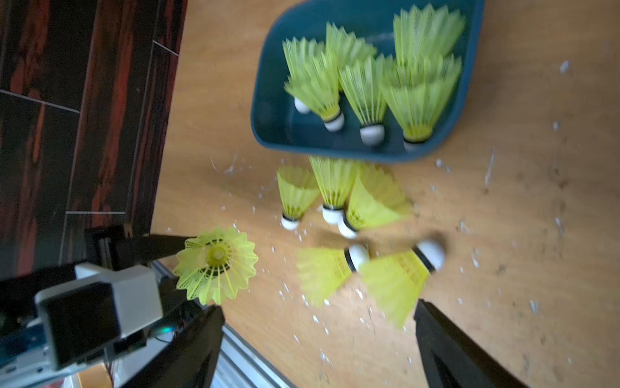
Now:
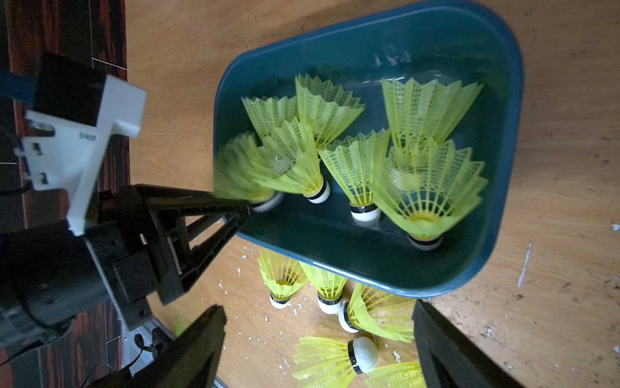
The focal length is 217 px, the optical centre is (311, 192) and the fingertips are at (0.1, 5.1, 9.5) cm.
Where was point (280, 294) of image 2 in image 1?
[292, 207]
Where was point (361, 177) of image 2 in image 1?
[371, 90]
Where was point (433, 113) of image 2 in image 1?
[428, 34]
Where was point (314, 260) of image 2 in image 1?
[324, 149]
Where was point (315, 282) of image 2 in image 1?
[323, 185]
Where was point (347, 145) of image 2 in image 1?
[363, 61]
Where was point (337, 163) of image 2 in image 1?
[354, 77]
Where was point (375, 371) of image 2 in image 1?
[367, 266]
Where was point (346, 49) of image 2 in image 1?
[368, 3]
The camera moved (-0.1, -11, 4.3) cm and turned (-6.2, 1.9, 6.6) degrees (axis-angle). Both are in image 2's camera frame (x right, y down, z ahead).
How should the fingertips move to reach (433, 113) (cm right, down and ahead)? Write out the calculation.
Same point in image 1: (428, 34)
Lens distortion: small, but non-square pixels can throw off triangulation
Estimated depth ~ 13.8 cm
Right of the camera ~ 7.8 cm
Down from the camera ~ -4.7 cm
From the fingertips = (right, down, depth) - fingertips = (7.8, -4.7, 13.8) - (0.1, 5.1, 9.5) = (7.7, -9.8, 4.3) cm
Would the fingertips close on that exact spot? no
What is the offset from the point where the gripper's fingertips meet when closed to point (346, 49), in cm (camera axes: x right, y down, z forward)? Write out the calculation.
Same point in image 1: (368, 3)
Lens distortion: small, but non-square pixels can throw off triangulation
Estimated depth ~ 16.7 cm
Right of the camera ~ 2.7 cm
Down from the camera ~ -10.2 cm
From the fingertips = (right, down, depth) - fingertips = (2.7, -10.2, 16.7) - (0.1, 5.1, 9.5) = (2.6, -15.3, 7.2) cm
Would the fingertips close on that exact spot? no
